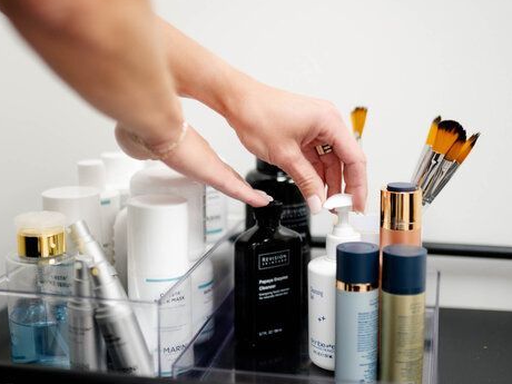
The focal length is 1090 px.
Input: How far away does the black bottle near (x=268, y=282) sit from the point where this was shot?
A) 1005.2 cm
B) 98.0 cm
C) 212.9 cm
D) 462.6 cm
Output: B)
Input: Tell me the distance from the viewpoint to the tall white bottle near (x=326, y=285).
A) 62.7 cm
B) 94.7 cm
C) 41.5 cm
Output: B)
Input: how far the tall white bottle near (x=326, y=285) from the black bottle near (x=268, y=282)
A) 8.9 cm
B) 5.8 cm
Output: B)
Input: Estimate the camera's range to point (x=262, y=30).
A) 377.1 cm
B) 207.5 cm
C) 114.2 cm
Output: C)
